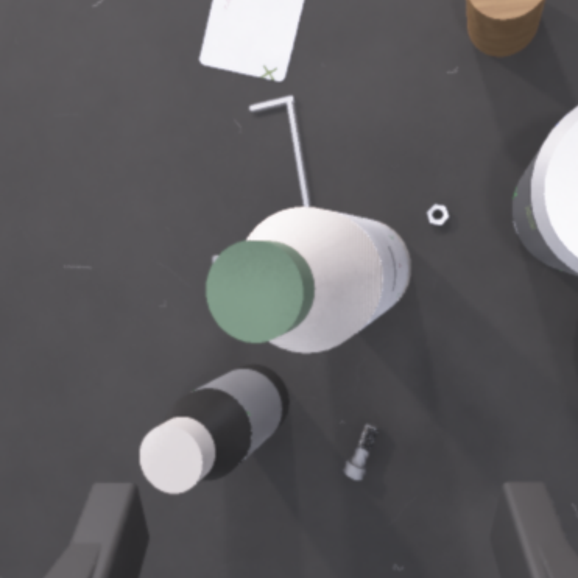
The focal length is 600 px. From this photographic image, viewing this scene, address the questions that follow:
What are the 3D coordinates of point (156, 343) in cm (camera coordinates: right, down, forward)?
(-8.2, 3.4, 38.1)

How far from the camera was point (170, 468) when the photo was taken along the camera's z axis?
0.266 m

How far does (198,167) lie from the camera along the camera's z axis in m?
0.364

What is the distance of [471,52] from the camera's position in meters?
0.311

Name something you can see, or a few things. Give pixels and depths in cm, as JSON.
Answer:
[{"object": "nut", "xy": [433, 209], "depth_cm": 31.8}, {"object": "bolt", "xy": [362, 452], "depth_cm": 33.5}, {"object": "bottle", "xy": [282, 281], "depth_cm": 17.3}, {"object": "hex key", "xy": [295, 139], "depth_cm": 34.0}]

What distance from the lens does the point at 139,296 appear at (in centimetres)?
38.2

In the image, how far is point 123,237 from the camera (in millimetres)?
382

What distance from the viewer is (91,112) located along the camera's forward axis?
38.3cm

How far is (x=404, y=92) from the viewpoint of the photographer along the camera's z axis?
0.324m

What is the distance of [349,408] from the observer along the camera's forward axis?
0.346 metres
